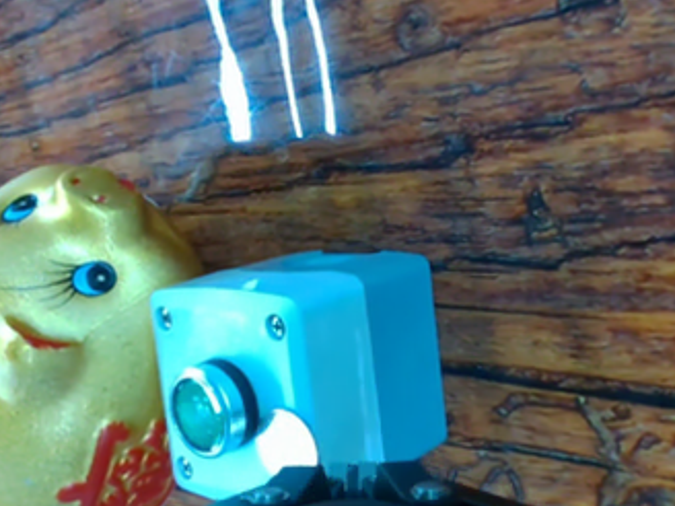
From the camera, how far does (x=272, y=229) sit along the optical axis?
1.249ft

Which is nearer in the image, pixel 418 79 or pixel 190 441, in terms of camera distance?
pixel 190 441

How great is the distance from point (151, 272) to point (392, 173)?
9.4cm

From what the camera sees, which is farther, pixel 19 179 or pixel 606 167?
pixel 19 179

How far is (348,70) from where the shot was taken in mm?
341

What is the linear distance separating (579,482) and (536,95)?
130mm

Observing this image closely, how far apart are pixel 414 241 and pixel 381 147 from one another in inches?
1.44

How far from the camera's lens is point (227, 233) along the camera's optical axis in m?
0.398

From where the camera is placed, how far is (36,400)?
317mm

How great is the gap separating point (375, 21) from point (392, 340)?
0.113m

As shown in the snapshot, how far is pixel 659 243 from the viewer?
0.280 m

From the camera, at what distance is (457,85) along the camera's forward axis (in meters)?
0.313

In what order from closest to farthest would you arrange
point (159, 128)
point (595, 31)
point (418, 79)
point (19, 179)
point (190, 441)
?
point (595, 31), point (190, 441), point (418, 79), point (19, 179), point (159, 128)

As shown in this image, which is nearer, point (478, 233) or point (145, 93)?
point (478, 233)

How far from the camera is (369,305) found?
30.4 centimetres

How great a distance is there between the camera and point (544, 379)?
12.35 inches

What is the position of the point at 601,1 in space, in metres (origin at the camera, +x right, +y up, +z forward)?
(0.079, 0.075, 0.277)

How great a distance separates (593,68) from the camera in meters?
0.282

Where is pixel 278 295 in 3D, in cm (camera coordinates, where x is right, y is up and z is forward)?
(-1.8, -1.3, 28.5)

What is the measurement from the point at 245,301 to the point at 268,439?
4.4cm

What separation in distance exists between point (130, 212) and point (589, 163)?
0.163m

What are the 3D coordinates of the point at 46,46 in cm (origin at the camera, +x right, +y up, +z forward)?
(-14.1, 10.0, 45.3)

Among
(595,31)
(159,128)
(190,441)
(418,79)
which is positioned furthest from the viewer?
(159,128)
